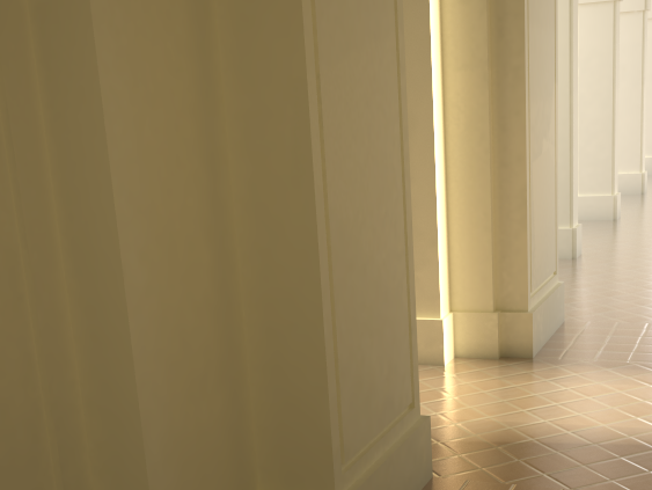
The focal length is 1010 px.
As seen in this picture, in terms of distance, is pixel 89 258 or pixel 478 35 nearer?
pixel 89 258

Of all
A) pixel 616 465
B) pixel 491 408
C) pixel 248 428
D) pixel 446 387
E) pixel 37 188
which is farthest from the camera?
pixel 446 387

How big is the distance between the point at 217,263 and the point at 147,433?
97cm

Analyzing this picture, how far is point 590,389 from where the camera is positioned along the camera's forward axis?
817 cm

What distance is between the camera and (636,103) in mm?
20943

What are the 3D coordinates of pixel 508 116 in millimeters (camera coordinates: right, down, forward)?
(1592, -1101, 9045)

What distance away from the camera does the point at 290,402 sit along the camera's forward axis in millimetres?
5187

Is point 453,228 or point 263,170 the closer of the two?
point 263,170

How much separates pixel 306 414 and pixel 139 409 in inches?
42.9

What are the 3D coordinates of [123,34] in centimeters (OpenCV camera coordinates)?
(-83, -85, 430)

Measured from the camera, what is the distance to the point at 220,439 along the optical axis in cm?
498

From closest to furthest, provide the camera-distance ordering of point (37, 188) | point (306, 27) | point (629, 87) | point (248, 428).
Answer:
point (37, 188) < point (306, 27) < point (248, 428) < point (629, 87)

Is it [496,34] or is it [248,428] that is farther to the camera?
[496,34]

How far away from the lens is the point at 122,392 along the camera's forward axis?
14.3 ft

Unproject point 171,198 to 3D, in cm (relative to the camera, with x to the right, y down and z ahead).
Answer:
(-69, -20, 462)

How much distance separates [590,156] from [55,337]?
14650 mm

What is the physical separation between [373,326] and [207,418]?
1.22 meters

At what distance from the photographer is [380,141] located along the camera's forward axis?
575cm

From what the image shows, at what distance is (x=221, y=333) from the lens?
5.01 m

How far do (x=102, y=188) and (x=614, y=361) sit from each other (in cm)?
599

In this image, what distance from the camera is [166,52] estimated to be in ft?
15.1

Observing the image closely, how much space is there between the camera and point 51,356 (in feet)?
14.0

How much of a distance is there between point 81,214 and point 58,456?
3.42 ft
